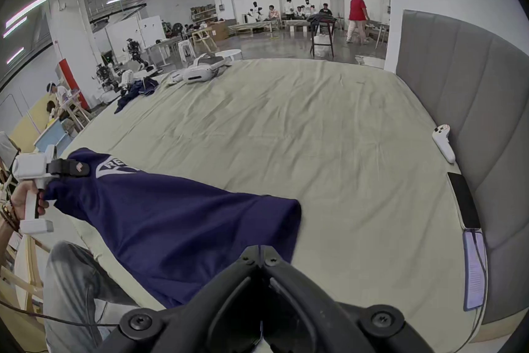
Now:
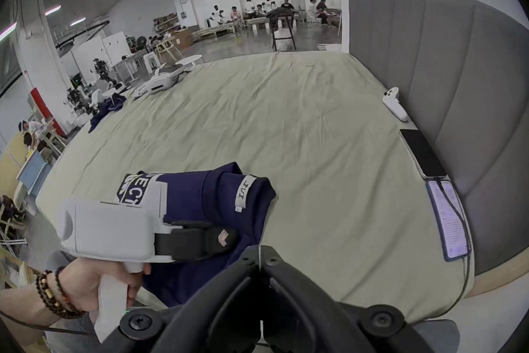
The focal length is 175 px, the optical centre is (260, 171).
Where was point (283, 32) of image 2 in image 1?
[322, 38]
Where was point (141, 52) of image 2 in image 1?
[176, 38]
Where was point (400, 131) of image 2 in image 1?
[448, 174]
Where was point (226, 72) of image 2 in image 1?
[271, 74]
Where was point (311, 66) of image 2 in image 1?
[361, 83]
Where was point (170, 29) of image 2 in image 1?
[207, 19]
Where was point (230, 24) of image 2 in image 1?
[268, 22]
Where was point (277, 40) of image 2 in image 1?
[316, 45]
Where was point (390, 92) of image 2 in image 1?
[441, 129]
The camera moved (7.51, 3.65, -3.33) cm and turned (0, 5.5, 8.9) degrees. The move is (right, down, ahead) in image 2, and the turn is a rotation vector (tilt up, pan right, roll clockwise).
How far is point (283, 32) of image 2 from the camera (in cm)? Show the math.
Match in image 1: (322, 38)
Lens distortion: too large to triangulate
Estimated depth ≈ 233.3 cm
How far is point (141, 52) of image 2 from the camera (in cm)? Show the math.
Match in image 1: (176, 38)
Lens distortion: too large to triangulate
Estimated depth ≈ 353.1 cm
